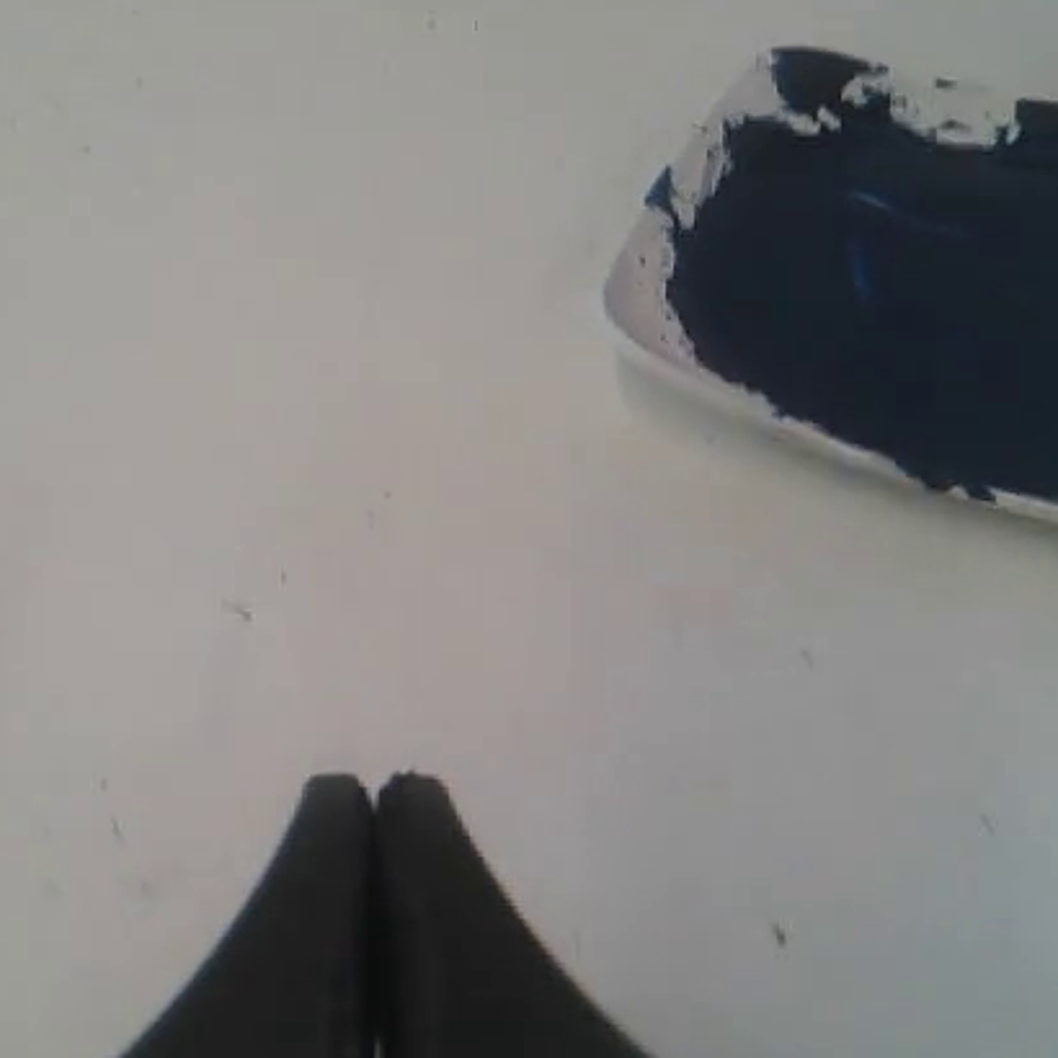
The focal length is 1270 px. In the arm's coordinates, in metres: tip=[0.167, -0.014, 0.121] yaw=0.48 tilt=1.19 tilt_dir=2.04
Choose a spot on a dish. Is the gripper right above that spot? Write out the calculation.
Dish: pixel (648, 300)
Spot straight below the gripper: below the picture
Gap right in the picture ≈ 0.094 m
Gap up in the picture ≈ 0.277 m
Picture right, in the arm's axes = (cos(yaw), sin(yaw)) = (cos(0.48), sin(0.48)) = (0.887, 0.462)
Picture up, in the arm's axes = (-sin(yaw), cos(yaw)) = (-0.462, 0.887)
Move = gap right × picture right + gap up × picture up = 0.094 × (0.887, 0.462) + 0.277 × (-0.462, 0.887) = (-0.045, 0.289) m
Target = tip + move = (0.167, -0.014) + (-0.045, 0.289) = (0.122, 0.275) m
Length of the move = √((-0.045)² + 0.289²) = 0.292 m
Lined up (within 0.02 m)? 0.292 ≥ 0.02, so no
